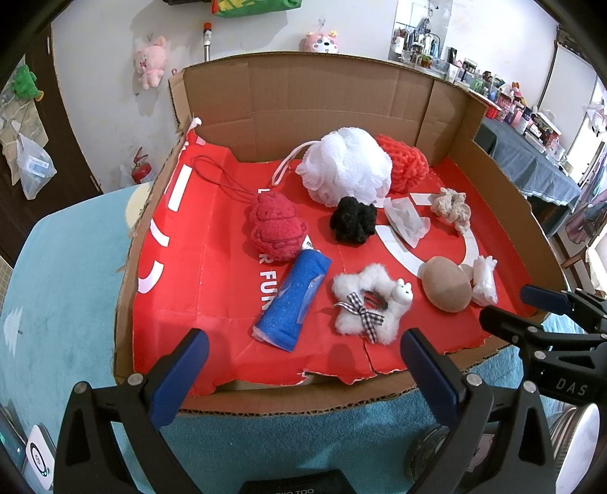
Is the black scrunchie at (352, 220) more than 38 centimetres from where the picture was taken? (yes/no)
No

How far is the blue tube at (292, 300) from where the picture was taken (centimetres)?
15.5

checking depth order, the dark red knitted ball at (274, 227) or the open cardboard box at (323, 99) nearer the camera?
dark red knitted ball

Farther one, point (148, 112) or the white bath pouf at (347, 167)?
point (148, 112)

